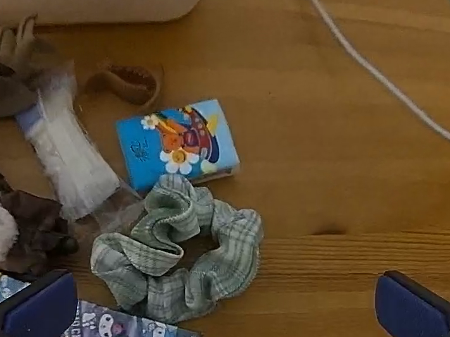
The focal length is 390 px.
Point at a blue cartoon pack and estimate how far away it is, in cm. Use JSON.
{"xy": [180, 146], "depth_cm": 22.7}
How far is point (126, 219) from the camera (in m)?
0.215
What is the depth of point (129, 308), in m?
0.196
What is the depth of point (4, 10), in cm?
22.5
